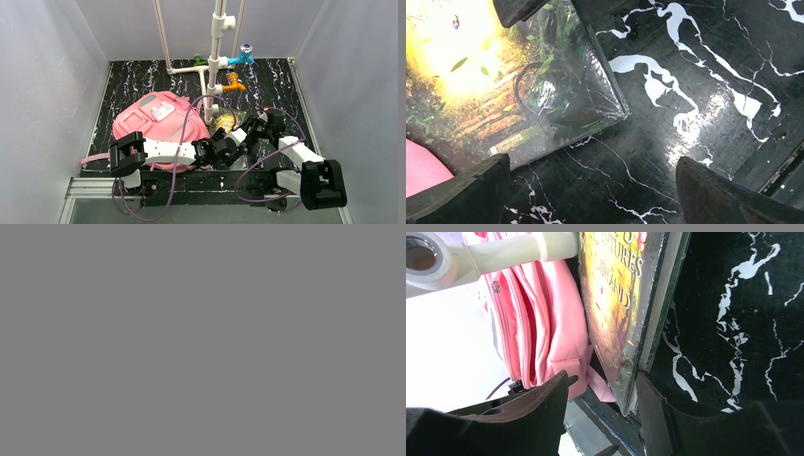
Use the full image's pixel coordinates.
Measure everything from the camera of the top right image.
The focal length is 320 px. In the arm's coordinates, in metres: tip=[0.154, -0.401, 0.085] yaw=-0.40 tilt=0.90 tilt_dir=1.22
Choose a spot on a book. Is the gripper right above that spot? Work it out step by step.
Book: pixel (475, 57)
Going straight down, the gripper lands at: (598, 154)
Error right in the picture ~ -0.071 m
Error up in the picture ~ 0.059 m
Picture right, in the arm's axes = (cos(yaw), sin(yaw)) = (cos(-0.40), sin(-0.40)) = (0.921, -0.389)
Picture up, in the arm's axes = (-sin(yaw), cos(yaw)) = (0.389, 0.921)
Move = error right * picture right + error up * picture up = -0.071 * (0.921, -0.389) + 0.059 * (0.389, 0.921) = (-0.042, 0.082) m
New position = tip + move = (0.154, -0.401) + (-0.042, 0.082) = (0.112, -0.319) m
Distance to move = sqrt((-0.042)**2 + 0.082**2) = 0.092 m
Lined up (within 0.02 m)? 0.092 >= 0.02, so no
